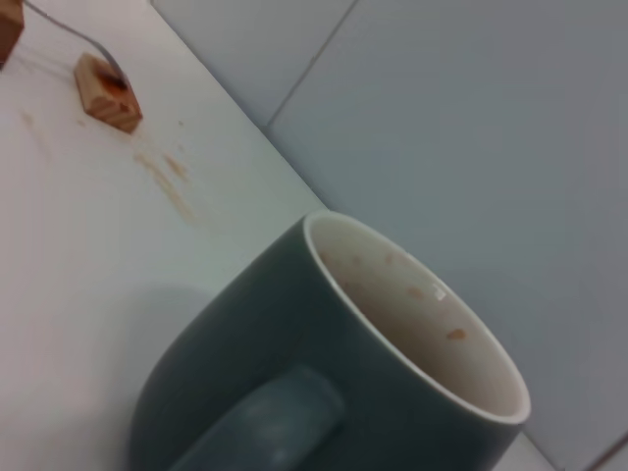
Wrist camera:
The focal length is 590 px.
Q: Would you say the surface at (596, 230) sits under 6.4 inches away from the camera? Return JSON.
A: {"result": false}
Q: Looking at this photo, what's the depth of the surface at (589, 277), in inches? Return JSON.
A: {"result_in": 15.7}
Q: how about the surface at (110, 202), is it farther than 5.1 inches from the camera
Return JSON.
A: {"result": true}
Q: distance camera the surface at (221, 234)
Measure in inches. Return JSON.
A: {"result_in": 13.4}
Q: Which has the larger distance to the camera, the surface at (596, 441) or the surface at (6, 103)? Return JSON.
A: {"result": "surface at (596, 441)"}
